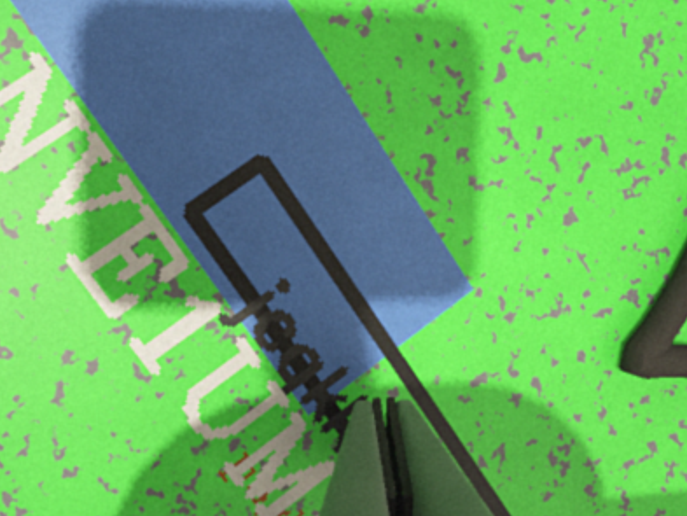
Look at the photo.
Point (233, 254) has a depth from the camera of 116 millimeters.
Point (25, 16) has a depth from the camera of 107 millimeters.
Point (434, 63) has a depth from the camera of 122 millimeters.
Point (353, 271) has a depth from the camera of 121 millimeters.
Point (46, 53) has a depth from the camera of 108 millimeters.
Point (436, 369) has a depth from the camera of 126 millimeters.
